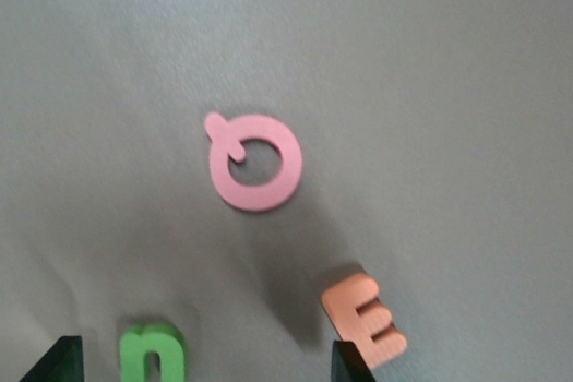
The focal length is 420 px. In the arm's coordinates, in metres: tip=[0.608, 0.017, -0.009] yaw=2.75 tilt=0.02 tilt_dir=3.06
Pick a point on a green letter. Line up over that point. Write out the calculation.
Green letter: at (162, 339)
Going straight down, the gripper lands at: (208, 360)
Offset right in the image ~ -0.016 m
Offset up in the image ~ 0.013 m
Image right, in the arm's axes = (cos(yaw), sin(yaw)) = (cos(2.75), sin(2.75)) = (-0.924, 0.382)
Image up, in the arm's axes = (-sin(yaw), cos(yaw)) = (-0.382, -0.924)
Move = offset right * image right + offset up * image up = -0.016 * (-0.924, 0.382) + 0.013 * (-0.382, -0.924) = (0.010, -0.018) m
Goal = tip + move = (0.608, 0.017) + (0.010, -0.018) = (0.618, -0.001) m
Length of the move = sqrt(0.010**2 + (-0.018)**2) = 0.021 m
Lined up before the move (within 0.02 m)? 0.021 >= 0.02, so no
